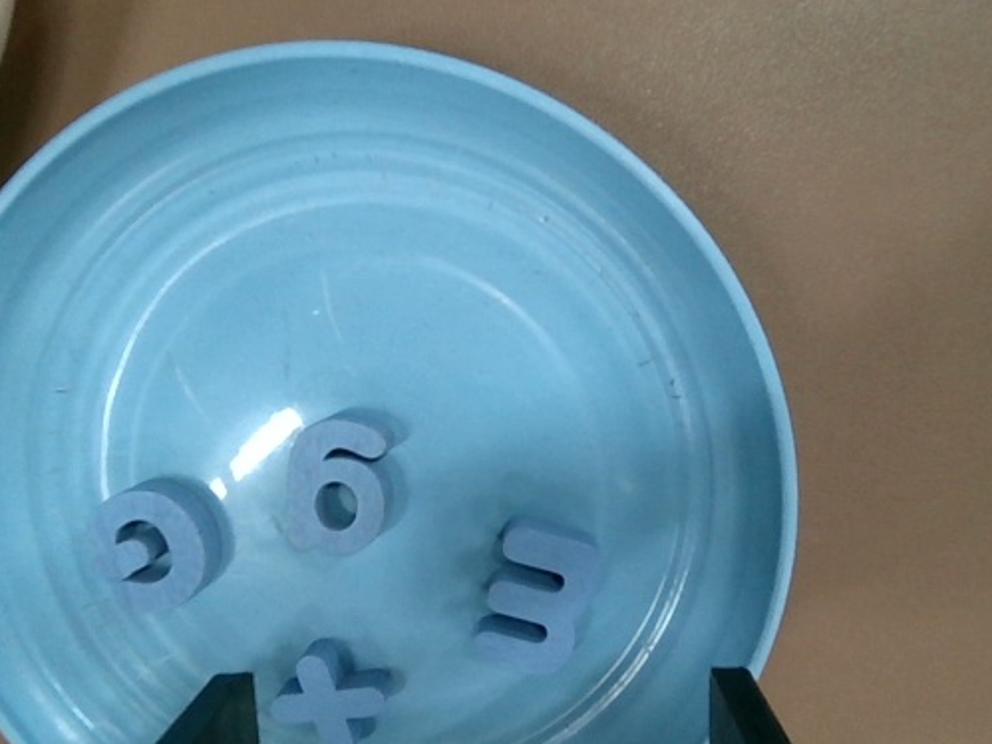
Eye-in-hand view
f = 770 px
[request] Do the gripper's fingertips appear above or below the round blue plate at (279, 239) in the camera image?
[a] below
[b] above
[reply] a
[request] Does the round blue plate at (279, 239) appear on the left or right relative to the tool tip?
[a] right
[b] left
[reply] b
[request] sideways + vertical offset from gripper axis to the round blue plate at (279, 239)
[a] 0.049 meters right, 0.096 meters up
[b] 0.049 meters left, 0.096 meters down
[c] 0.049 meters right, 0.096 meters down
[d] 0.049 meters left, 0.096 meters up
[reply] d
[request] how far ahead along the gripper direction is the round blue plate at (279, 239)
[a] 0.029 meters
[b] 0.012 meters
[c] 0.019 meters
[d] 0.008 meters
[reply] a
